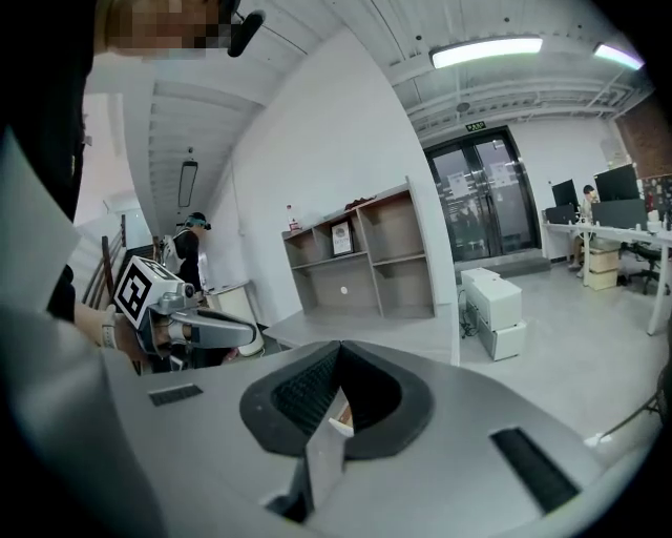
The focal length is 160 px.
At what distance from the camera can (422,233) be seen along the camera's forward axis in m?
0.597

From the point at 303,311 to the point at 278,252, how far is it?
0.610 m

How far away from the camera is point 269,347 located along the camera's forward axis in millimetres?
1617

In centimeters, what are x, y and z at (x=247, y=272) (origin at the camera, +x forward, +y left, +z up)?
(196.9, 123.9, -11.6)

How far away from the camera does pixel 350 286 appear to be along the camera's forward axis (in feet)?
3.409

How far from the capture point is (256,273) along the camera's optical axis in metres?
1.803

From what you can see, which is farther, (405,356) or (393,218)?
(393,218)

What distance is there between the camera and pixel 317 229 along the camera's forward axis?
96.2cm

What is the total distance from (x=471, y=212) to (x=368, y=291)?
315.6cm

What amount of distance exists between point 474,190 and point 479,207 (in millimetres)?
354

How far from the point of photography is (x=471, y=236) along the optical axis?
2.603 m

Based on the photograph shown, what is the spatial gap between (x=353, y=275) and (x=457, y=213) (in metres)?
3.070

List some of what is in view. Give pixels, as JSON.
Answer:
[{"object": "white cabinet", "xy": [494, 305]}, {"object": "shelves", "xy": [363, 257]}]

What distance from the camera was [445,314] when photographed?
61.3 cm

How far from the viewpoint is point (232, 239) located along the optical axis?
2.098 meters

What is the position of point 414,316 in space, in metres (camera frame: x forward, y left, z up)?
(0.687, -0.355, -0.249)

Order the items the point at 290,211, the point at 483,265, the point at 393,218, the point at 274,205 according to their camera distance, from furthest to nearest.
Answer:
the point at 483,265 > the point at 274,205 > the point at 290,211 > the point at 393,218

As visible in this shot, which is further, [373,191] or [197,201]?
[197,201]
